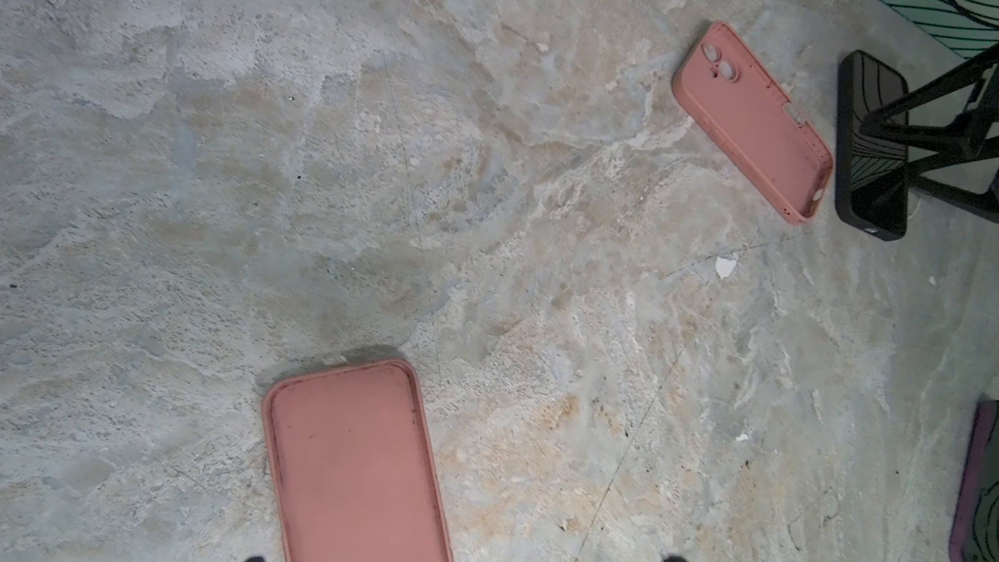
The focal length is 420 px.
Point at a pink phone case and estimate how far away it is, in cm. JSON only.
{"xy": [723, 86], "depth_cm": 32.2}
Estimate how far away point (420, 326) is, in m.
0.229
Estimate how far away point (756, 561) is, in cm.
27.9
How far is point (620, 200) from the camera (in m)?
0.281
